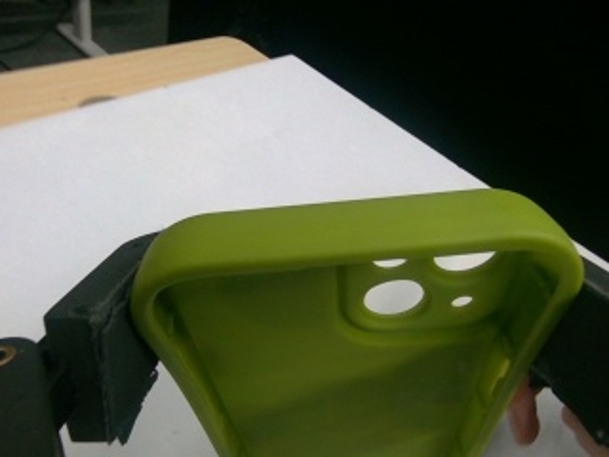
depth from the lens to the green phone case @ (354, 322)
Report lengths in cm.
About 8.6 cm.
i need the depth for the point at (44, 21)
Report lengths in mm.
About 1639 mm.
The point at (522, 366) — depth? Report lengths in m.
About 0.085 m.
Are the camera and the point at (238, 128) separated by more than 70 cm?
No.
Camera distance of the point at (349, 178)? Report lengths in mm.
About 381 mm.
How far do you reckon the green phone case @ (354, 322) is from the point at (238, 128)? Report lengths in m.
About 0.324 m.
